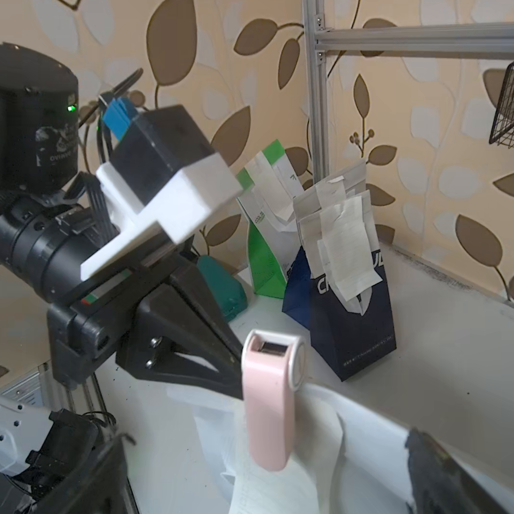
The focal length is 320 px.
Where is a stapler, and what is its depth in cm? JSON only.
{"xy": [269, 404], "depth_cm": 16.7}
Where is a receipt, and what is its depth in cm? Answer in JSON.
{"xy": [277, 510], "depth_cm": 21.3}
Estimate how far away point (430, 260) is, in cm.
75.1
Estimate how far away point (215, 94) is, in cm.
67.9
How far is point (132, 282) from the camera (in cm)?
18.7
